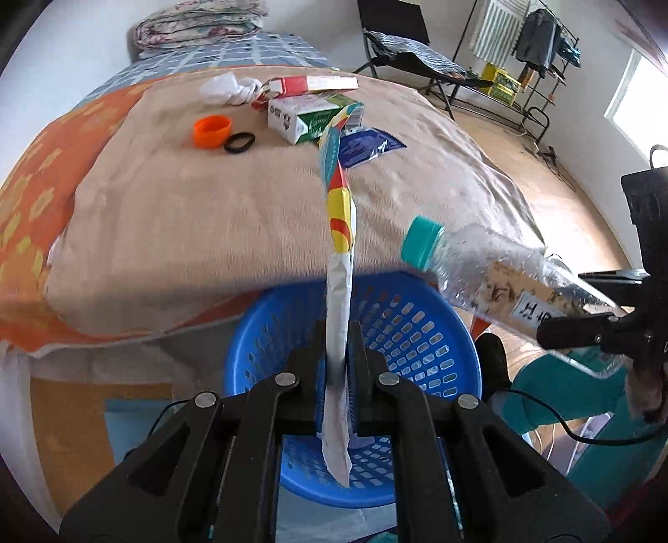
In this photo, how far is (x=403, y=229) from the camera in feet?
0.782

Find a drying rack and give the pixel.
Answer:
[530,98]

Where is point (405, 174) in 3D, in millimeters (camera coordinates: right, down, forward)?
(86, -108, 291)

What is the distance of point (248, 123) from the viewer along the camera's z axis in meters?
0.287

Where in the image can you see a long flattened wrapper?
(339, 234)

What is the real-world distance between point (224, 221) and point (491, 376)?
530 millimetres

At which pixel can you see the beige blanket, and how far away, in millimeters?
(209, 217), 202 millimeters

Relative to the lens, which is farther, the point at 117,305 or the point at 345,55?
the point at 345,55

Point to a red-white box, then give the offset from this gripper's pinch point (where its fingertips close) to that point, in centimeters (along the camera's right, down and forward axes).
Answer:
(313, 85), offset (-2.7, -26.7, 14.5)

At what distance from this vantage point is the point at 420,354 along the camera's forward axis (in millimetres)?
326

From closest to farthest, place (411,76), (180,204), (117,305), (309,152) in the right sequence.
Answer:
(117,305) → (180,204) → (309,152) → (411,76)

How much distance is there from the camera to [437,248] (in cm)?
14.4

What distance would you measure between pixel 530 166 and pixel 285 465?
214.5 cm

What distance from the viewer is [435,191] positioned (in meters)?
0.289

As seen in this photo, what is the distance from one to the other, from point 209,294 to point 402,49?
1471 millimetres

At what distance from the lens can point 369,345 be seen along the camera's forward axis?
41.6cm

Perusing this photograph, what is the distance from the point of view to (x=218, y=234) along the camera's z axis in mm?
196

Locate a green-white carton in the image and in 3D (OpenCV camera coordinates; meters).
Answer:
[309, 117], at (-0.028, -0.165, 0.256)

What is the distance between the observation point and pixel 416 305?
29.8 cm

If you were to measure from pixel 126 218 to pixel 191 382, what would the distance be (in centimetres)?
34.3

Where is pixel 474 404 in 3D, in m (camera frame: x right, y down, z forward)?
(0.042, 0.043, 0.061)

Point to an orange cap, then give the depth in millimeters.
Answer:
(211,130), 256 millimeters

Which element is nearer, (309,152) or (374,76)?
(309,152)
